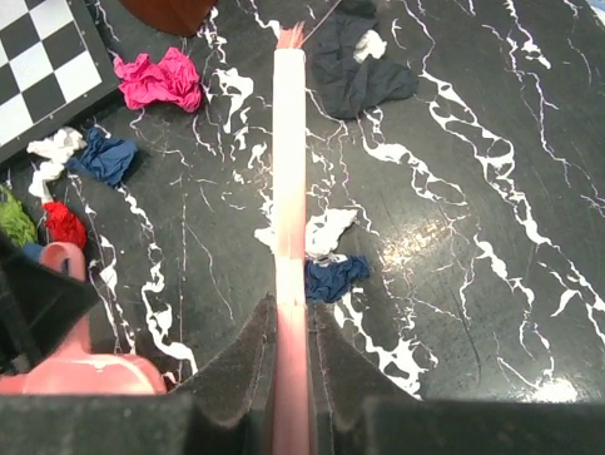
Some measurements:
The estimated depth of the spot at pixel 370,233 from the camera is 36.2 cm.
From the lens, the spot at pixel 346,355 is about 9.9 cm away.
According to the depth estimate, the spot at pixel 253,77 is 40.9 cm from the camera.
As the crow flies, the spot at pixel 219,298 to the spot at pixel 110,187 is 13.9 cm.
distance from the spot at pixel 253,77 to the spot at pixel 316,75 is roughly 6.1 cm
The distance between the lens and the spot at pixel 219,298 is 37.6 cm.
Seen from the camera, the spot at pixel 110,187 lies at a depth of 41.6 cm.
